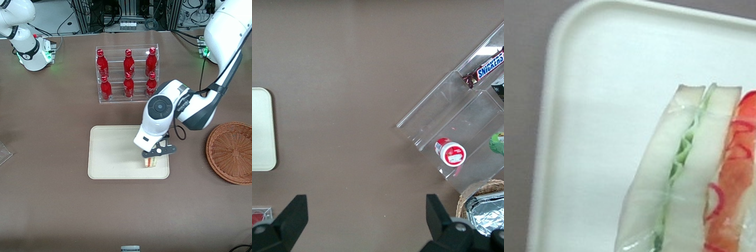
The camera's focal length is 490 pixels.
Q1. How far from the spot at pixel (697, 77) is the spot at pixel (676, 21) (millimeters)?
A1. 32

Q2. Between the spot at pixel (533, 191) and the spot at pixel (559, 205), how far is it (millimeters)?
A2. 18

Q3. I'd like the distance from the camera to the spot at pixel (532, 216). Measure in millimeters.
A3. 301

